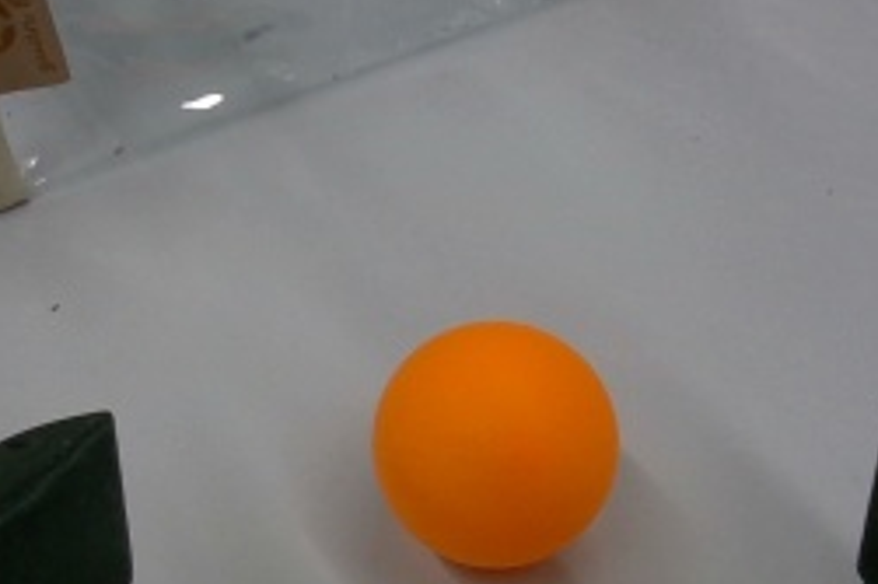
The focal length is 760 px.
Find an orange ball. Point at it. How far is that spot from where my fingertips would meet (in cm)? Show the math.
Where the fingertips would meet: at (489, 434), depth ≈ 11.2 cm
Orange ball: at (494, 424), depth ≈ 11.0 cm
Forward = object depth − fingertip depth = 11.0 − 11.2 = -0.2 cm
Right of the fingertips ≈ 0.1 cm
Down from the fingertips ≈ -0.2 cm
Distance = √(forward² + right² + down²) = √((-0.2)² + 0.1² + (-0.2)²) = 0.3 cm
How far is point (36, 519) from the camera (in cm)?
6.3
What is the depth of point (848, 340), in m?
0.167
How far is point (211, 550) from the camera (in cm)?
13.7
